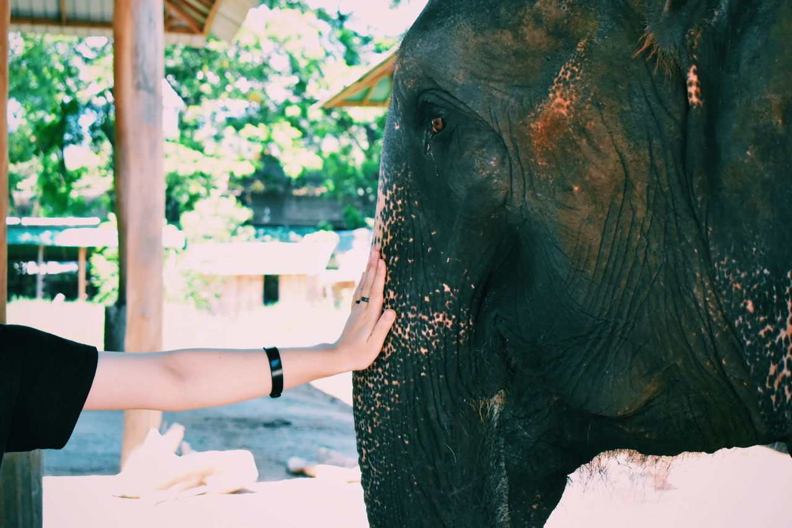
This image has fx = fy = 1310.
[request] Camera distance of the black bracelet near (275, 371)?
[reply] 168.8 cm.
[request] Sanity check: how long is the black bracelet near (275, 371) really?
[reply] 6.5 cm.
